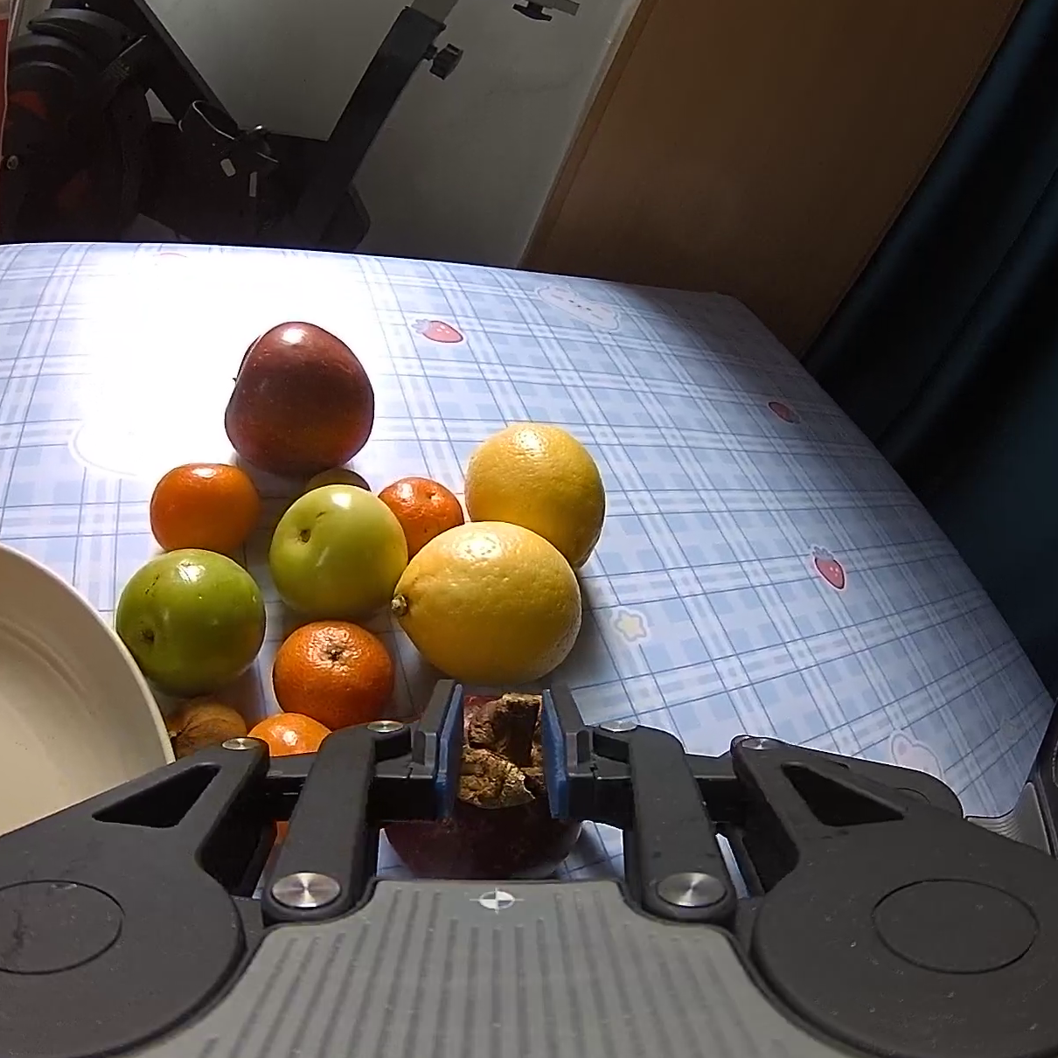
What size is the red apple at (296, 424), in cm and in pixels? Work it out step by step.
Physical size: about 5.8 cm
Endpoints: (280, 476), (327, 331)
Size in the image = sqrt((327 - 280)^2 + (476 - 331)^2) = 152 px
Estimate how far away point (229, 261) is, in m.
0.350
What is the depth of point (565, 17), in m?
0.684
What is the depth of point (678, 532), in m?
0.315
